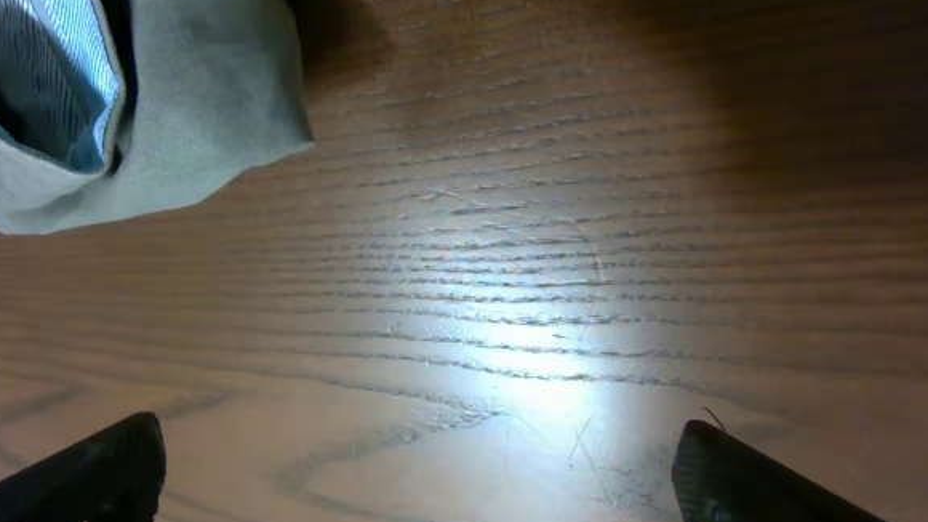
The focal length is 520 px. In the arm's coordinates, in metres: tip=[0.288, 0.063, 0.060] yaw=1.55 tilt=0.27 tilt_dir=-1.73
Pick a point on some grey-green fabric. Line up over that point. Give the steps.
Grey-green fabric: at (208, 120)
Going straight down, the gripper lands at: (484, 290)
Offset right in the picture: about -0.059 m
Offset up in the picture: about 0.054 m
Picture right, in the arm's axes = (cos(yaw), sin(yaw)) = (cos(1.55), sin(1.55)) = (0.021, 1.000)
Picture up, in the arm's axes = (-sin(yaw), cos(yaw)) = (-1.000, 0.021)
Move = offset right * picture right + offset up * picture up = -0.059 * (0.021, 1.000) + 0.054 * (-1.000, 0.021) = (-0.055, -0.058) m
Goal = tip + move = (0.288, 0.063) + (-0.055, -0.058) = (0.233, 0.005) m
Distance to move = sqrt((-0.055)^2 + (-0.058)^2) = 0.080 m
Lined up to begin with (within 0.02 m)? 0.080 >= 0.02, so no
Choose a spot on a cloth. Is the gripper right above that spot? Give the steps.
Cloth: at (92, 128)
Going straight down, the gripper lands at: (484, 290)
Offset right in the picture: about -0.089 m
Offset up in the picture: about 0.051 m
Picture right, in the arm's axes = (cos(yaw), sin(yaw)) = (cos(1.55), sin(1.55)) = (0.021, 1.000)
Picture up, in the arm's axes = (-sin(yaw), cos(yaw)) = (-1.000, 0.021)
Move = offset right * picture right + offset up * picture up = -0.089 * (0.021, 1.000) + 0.051 * (-1.000, 0.021) = (-0.053, -0.088) m
Goal = tip + move = (0.288, 0.063) + (-0.053, -0.088) = (0.235, -0.025) m
Distance to move = sqrt((-0.053)^2 + (-0.088)^2) = 0.103 m
Lined up (within 0.02 m)? 0.103 >= 0.02, so no
